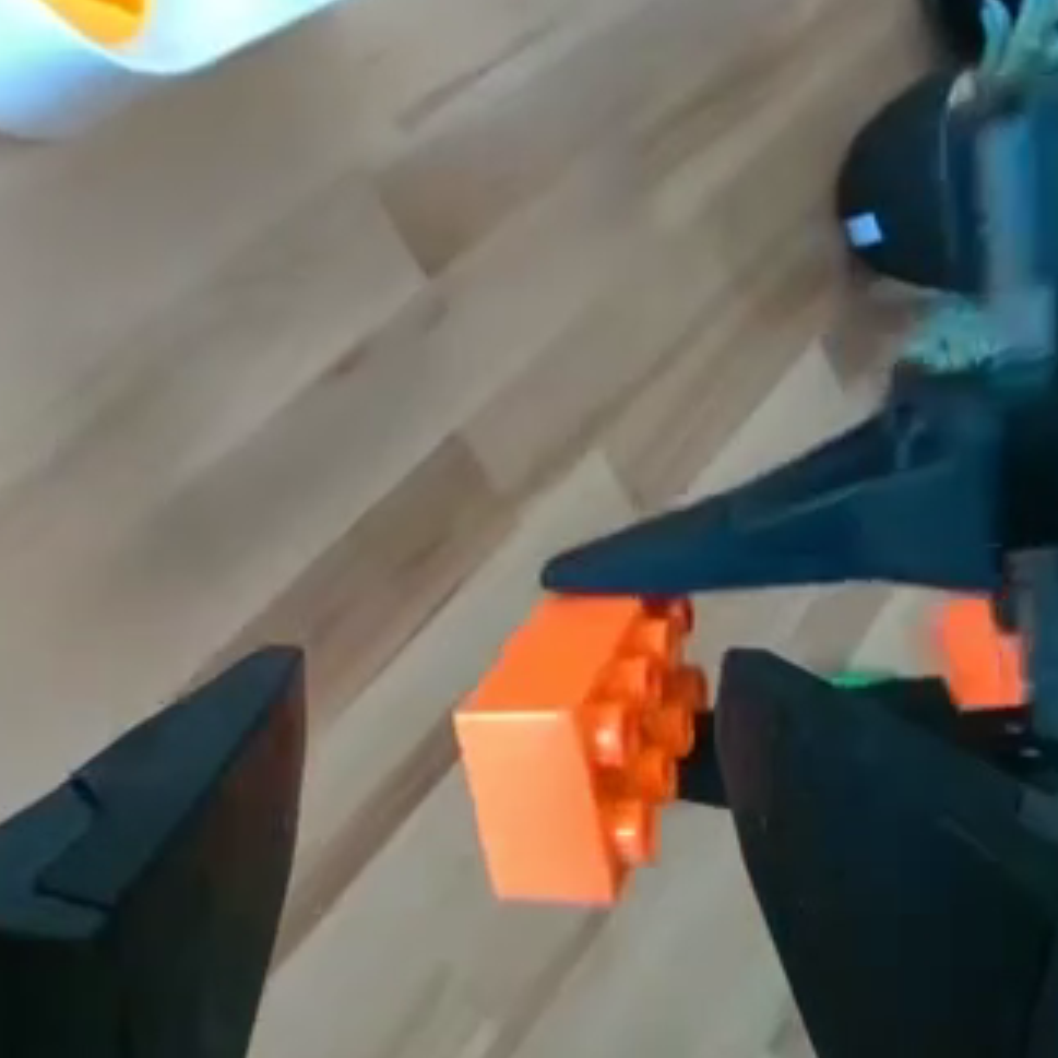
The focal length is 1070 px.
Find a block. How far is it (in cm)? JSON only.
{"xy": [574, 751], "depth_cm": 17.1}
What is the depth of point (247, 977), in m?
0.084
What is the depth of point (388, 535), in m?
0.335
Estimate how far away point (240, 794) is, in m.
0.079
